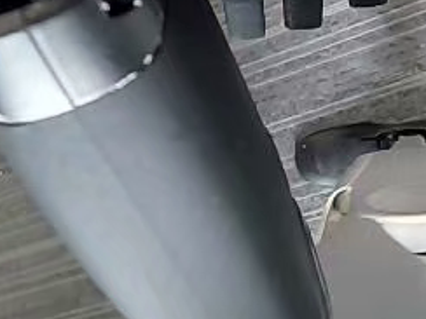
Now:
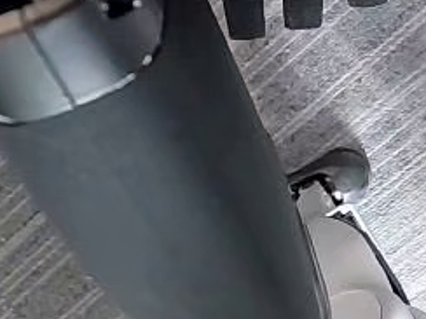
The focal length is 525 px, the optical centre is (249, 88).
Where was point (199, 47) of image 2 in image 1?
on the gripper
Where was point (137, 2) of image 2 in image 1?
on the gripper
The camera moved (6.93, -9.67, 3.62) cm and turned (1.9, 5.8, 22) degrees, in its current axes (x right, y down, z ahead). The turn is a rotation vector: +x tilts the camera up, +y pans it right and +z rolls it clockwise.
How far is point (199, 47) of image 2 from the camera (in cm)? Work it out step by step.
Same point in image 1: it moves with the camera, so can't triangulate
Estimated depth ≈ 7.0 cm
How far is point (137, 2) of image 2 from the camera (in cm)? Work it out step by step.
Same point in image 1: it moves with the camera, so can't triangulate
Estimated depth ≈ 6.1 cm
